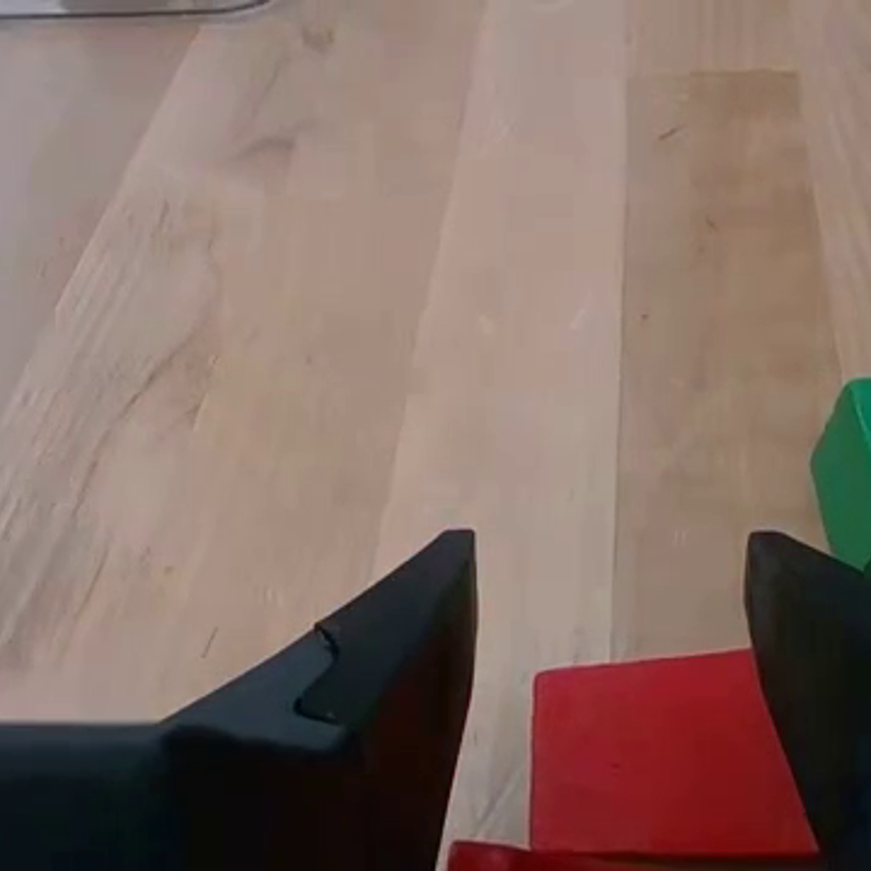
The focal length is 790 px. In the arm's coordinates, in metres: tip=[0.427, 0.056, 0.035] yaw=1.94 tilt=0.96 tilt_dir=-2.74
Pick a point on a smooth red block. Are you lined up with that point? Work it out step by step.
Smooth red block: pixel (661, 777)
Where the gripper would land, going straight down: (610, 654)
Error right in the image ≈ 0.007 m
Error up in the image ≈ -0.020 m
Image right, in the arm's axes = (cos(yaw), sin(yaw)) = (cos(1.94), sin(1.94)) = (-0.361, 0.933)
Image up, in the arm's axes = (-sin(yaw), cos(yaw)) = (-0.933, -0.361)
Move = error right × image right + error up × image up = 0.007 × (-0.361, 0.933) + (-0.020) × (-0.933, -0.361) = (0.016, 0.014) m
Goal = tip + move = (0.427, 0.056) + (0.016, 0.014) = (0.443, 0.070) m
Length of the move = √(0.016² + 0.014²) = 0.021 m
Lined up (within 0.02 m)? 0.021 ≥ 0.02, so no
